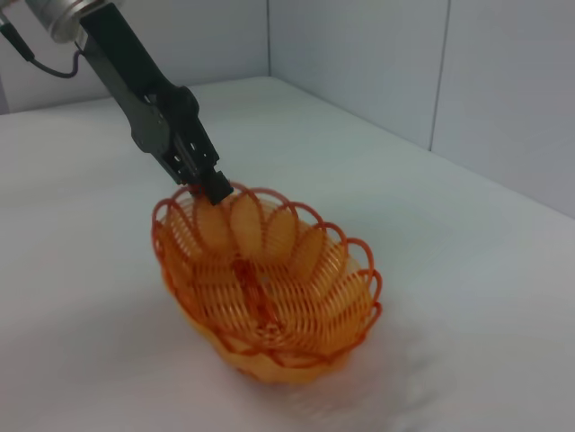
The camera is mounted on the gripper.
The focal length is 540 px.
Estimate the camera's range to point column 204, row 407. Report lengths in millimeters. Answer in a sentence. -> In camera coordinates, point column 204, row 407 has a depth of 290 mm.
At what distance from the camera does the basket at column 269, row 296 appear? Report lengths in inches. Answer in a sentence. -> The range from the camera to the basket at column 269, row 296 is 14.1 in.
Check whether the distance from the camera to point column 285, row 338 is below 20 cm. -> no
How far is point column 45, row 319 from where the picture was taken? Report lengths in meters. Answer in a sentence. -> The depth of point column 45, row 319 is 0.354 m.
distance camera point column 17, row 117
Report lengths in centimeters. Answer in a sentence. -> Point column 17, row 117 sits 72.1 cm from the camera.
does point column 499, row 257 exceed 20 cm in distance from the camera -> yes
